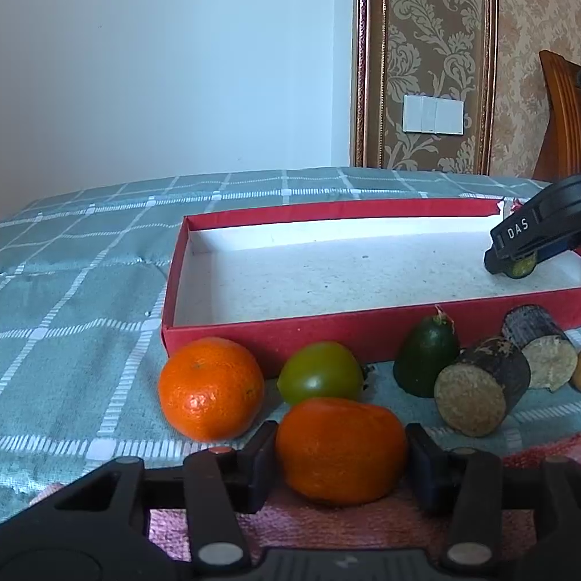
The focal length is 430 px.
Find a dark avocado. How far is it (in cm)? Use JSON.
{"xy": [426, 355], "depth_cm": 18.8}
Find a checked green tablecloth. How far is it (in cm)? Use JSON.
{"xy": [44, 287], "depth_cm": 29.1}
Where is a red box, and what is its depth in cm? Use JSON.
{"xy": [391, 324], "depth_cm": 20.4}
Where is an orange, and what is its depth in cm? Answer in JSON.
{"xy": [341, 450], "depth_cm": 12.2}
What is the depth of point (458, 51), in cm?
84.3
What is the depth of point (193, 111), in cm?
78.0
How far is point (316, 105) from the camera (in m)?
0.873
